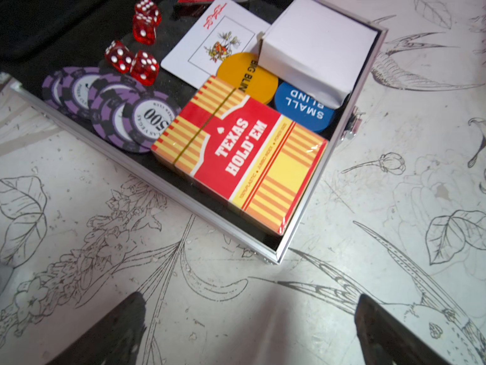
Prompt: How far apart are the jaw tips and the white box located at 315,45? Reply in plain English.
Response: From the fingertips, the distance to the white box located at 315,45 comes to 16.4 cm.

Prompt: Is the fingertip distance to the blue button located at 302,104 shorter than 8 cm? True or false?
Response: False

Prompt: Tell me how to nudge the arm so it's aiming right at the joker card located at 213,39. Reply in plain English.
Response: In the plane perpendicular to the gripper's axis, the tool must move to align with the joker card located at 213,39 by 3.1 cm left and 11.0 cm up.

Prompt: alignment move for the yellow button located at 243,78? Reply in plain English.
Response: You point straight at the yellow button located at 243,78 after moving 0.7 cm left and 8.3 cm up.

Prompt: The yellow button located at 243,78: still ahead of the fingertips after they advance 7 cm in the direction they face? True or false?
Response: True

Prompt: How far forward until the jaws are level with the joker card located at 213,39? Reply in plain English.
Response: The remaining forward travel before the fingers are even with the joker card located at 213,39 is 14.6 cm.

